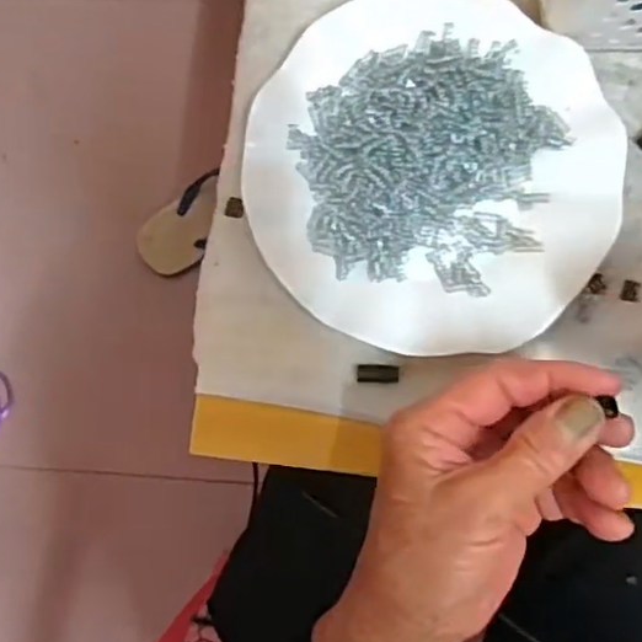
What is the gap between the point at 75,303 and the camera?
0.91 m

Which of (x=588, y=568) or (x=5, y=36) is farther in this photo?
(x=5, y=36)

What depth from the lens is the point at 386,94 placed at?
15.36 inches

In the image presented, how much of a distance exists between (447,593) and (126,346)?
681mm

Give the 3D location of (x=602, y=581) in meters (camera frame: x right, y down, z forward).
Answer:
(0.161, 0.149, 0.431)

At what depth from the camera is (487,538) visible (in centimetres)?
27.8

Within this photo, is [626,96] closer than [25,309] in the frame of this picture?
Yes

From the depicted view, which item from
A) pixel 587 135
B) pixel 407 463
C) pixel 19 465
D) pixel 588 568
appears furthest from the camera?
pixel 19 465

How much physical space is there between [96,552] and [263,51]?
66.4 cm

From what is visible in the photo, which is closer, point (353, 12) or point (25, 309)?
point (353, 12)

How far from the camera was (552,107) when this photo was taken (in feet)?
1.27

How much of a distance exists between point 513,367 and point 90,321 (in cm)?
69.6

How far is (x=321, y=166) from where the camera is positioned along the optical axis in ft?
1.28

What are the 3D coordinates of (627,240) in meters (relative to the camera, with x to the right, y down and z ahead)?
(0.157, -0.041, 0.391)

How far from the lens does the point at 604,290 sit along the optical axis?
0.39 m

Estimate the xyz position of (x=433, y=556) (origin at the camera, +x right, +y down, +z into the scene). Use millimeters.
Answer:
(42, 88, 280)

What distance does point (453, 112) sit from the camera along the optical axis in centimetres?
38.5

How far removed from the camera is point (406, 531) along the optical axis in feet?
0.93

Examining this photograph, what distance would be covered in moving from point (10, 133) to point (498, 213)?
0.74 meters

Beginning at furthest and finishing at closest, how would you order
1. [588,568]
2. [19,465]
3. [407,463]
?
1. [19,465]
2. [588,568]
3. [407,463]

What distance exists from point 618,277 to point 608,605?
0.616ft

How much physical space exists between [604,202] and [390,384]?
0.453ft

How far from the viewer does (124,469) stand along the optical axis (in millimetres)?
875
